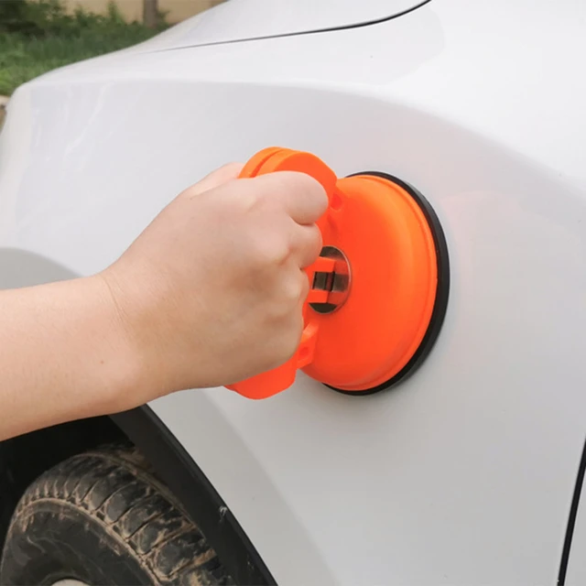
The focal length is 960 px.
Prompt: how much further is the spot at (x=311, y=483) than the spot at (x=144, y=321) from the cam
A: 7.5 centimetres
B: 4.6 centimetres
Response: A

Prompt: what depth is the orange suction cup dent puller at
A: 34.0 centimetres
B: 51.0 centimetres
Response: B

Prompt: depth from camera for the spot at (x=338, y=366)
A: 85.1 centimetres
B: 231.0 centimetres
C: 140.2 centimetres
D: 51.7 centimetres
Response: D

Prompt: Estimate the distance between the camera and the spot at (x=329, y=233).
A: 102.5 centimetres
B: 53.2 centimetres
Response: B

Prompt: How far is the orange suction cup dent puller at pixel (x=363, y=283) located from the spot at (x=311, y=483)?
A: 12.1 centimetres
B: 18.1 centimetres
Response: A

